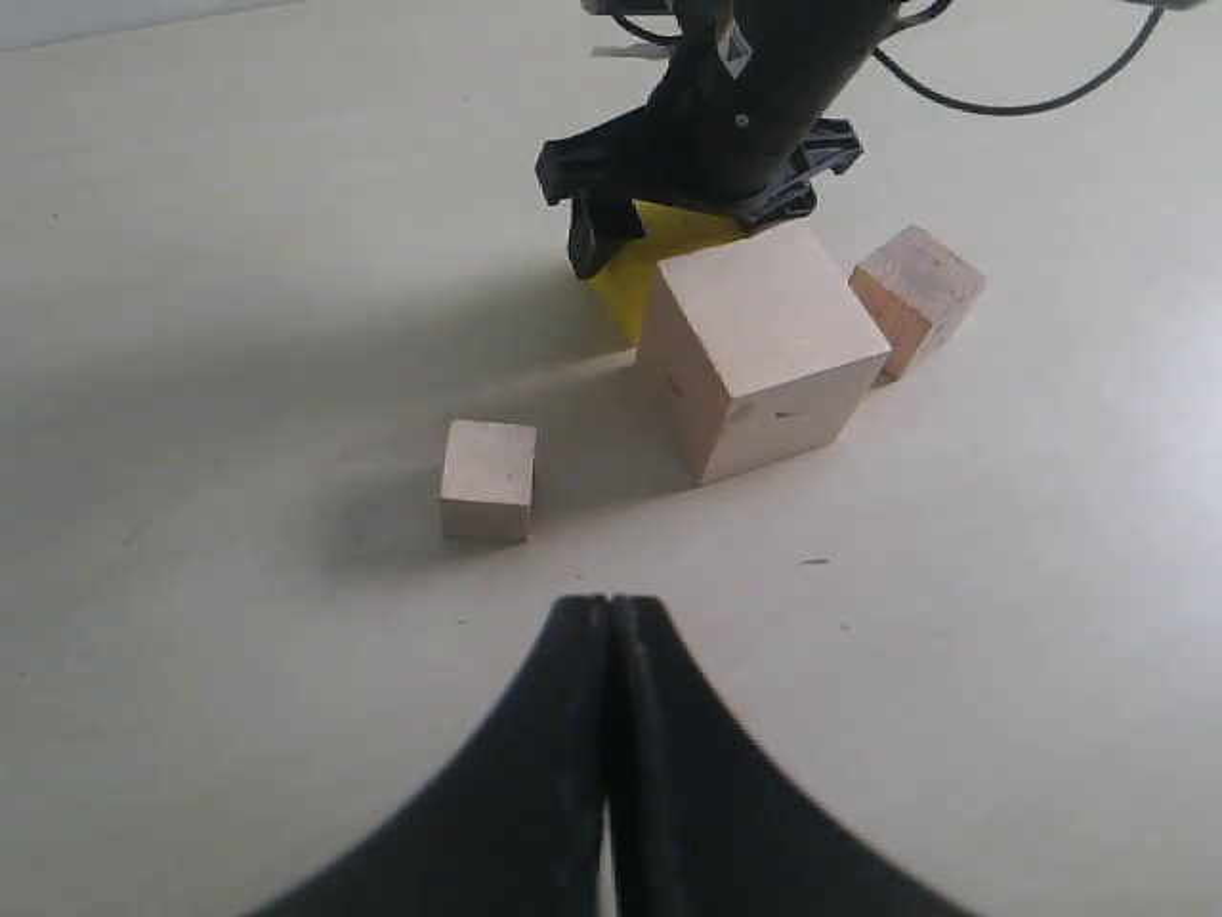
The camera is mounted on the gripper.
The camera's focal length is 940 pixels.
Query: What's the minimum gripper opening that fits around the tan cube seen at 760,352 in centimeters? Reply in plain English.
Result: Edge to edge, the tan cube seen at 760,352 spans 10.2 cm.
